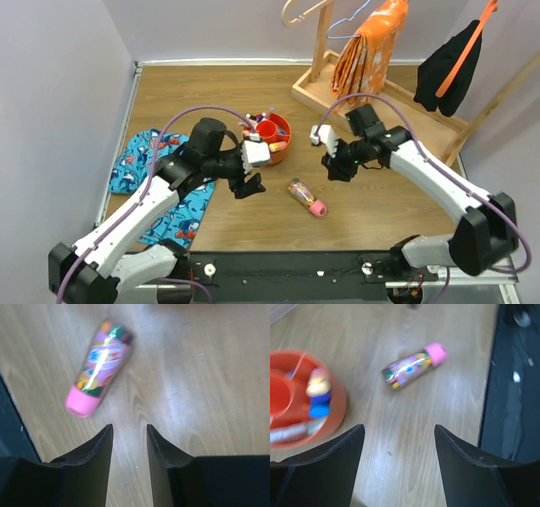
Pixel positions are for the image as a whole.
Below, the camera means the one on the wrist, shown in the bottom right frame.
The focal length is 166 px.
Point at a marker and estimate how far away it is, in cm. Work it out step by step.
Pixel: (413, 366)
Endpoints: (386, 381), (444, 348)
Span in the image = sqrt((444 - 386)**2 + (381 - 348)**2) = 67 px
Actual span ~ 12.8 cm
Distance = focal length * actual span / span in the image = 166 * 12.8 / 67 = 31.7 cm
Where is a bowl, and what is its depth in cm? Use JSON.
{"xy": [333, 411], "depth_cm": 26.1}
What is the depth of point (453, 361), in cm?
34.9
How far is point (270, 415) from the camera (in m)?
0.22
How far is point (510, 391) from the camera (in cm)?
33.6
